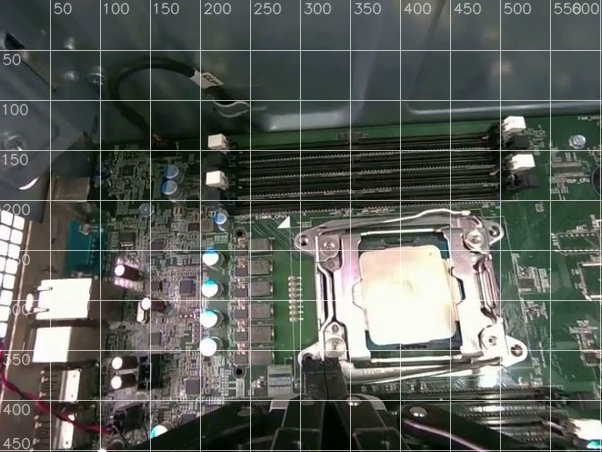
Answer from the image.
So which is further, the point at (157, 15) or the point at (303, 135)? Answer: point at (303, 135)
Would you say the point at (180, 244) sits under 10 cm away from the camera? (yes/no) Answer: no
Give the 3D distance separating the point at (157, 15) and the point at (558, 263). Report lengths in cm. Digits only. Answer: 20.4
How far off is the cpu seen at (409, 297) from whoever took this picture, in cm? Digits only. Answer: 16.8
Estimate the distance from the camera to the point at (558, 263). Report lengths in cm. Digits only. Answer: 17.7
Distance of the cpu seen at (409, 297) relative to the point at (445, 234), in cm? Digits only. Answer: 3.6
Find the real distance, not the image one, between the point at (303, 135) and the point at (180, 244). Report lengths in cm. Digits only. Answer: 8.7
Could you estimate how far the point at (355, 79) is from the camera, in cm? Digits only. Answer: 17.1
